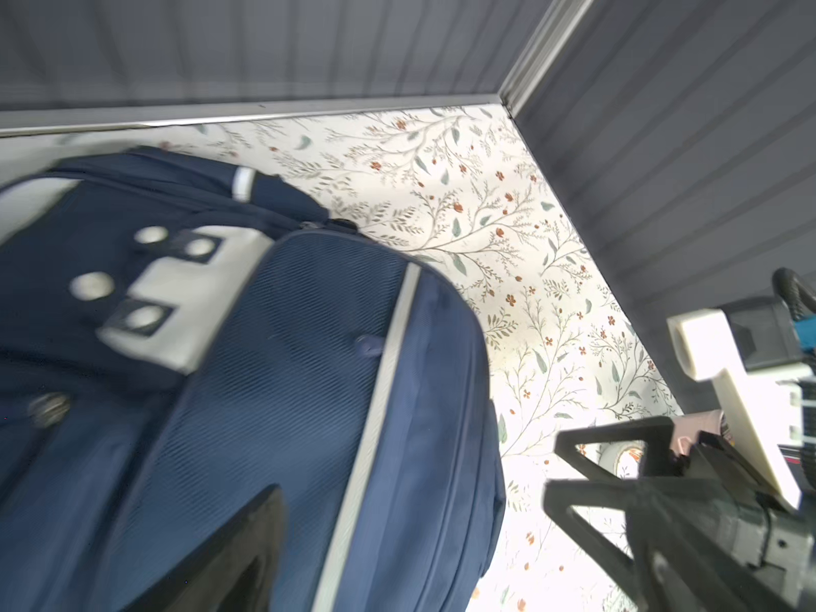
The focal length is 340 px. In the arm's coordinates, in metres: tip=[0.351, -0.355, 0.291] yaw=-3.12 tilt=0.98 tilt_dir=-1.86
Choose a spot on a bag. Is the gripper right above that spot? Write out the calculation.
Bag: pixel (217, 360)
Where the gripper would land: (355, 493)
Offset right in the image ≈ -0.087 m
Offset up in the image ≈ 0.067 m
Image right, in the arm's axes = (cos(yaw), sin(yaw)) = (cos(-3.12), sin(-3.12)) = (-1.000, -0.022)
Image up, in the arm's axes = (-sin(yaw), cos(yaw)) = (0.022, -1.000)
Move = offset right * image right + offset up * image up = -0.087 * (-1.000, -0.022) + 0.067 * (0.022, -1.000) = (0.088, -0.065) m
Target = tip + move = (0.351, -0.355) + (0.088, -0.065) = (0.439, -0.420) m
Distance to move = sqrt(0.088^2 + (-0.065)^2) = 0.109 m
Lined up (within 0.02 m)? 0.109 >= 0.02, so no
